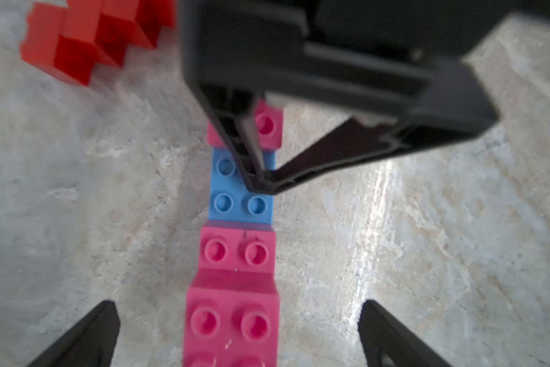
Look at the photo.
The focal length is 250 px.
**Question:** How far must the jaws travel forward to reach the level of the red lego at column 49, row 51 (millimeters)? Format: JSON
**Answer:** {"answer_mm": 87}

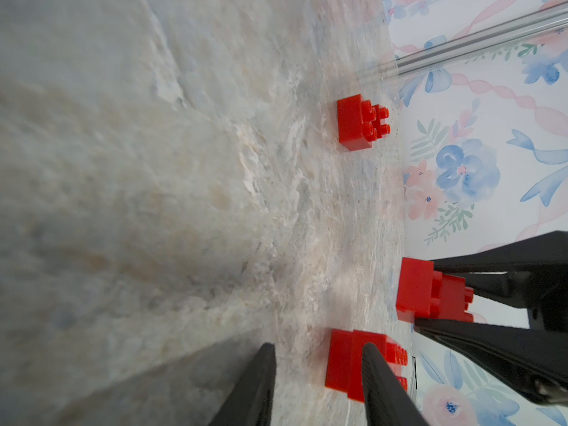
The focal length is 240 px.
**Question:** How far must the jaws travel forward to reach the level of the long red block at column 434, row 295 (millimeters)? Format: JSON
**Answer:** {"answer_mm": 50}

